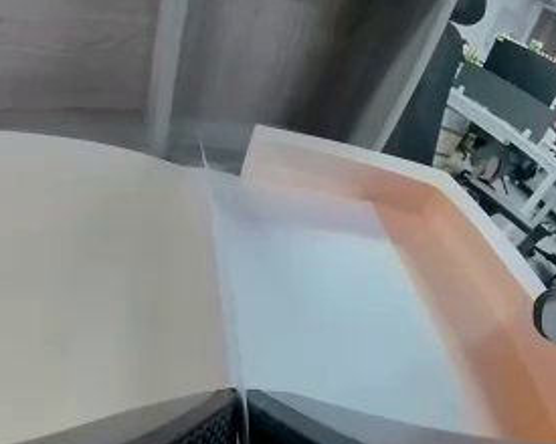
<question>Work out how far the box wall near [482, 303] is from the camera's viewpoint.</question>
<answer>About 24.0 cm</answer>
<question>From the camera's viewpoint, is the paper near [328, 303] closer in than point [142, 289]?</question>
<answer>No</answer>
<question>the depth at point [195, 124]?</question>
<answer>About 36.3 cm</answer>
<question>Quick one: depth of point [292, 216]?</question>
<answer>About 27.2 cm</answer>
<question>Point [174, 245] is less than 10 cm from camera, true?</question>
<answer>No</answer>
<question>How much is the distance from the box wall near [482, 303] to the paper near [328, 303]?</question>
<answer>About 14.5 cm</answer>
